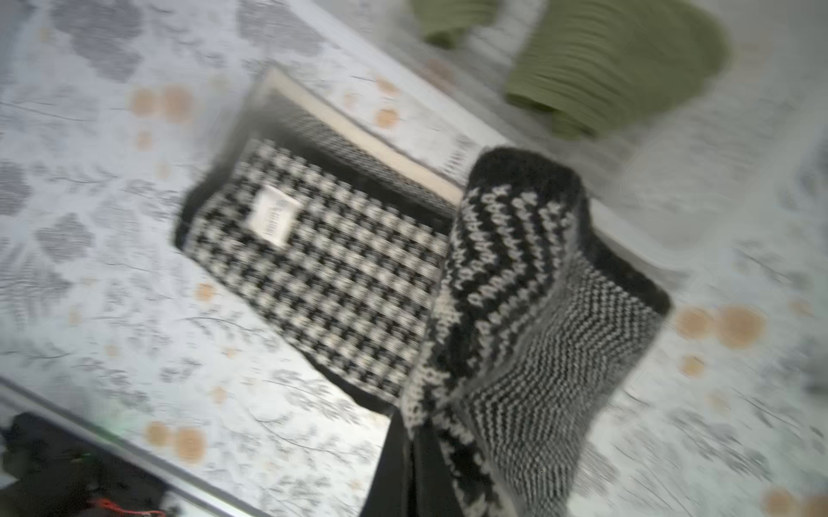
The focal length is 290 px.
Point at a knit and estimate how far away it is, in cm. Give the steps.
Location: (613, 60)
Opposite edges: (512, 69), (721, 69)
Span in the image = 721 - 512 = 209 px
True span ≈ 17.0 cm
Depth = focal length · true span / span in the image = 290 · 17.0 / 209 = 23.6 cm
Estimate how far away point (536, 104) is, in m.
0.27
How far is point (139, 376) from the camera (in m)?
0.33
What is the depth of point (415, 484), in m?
0.07
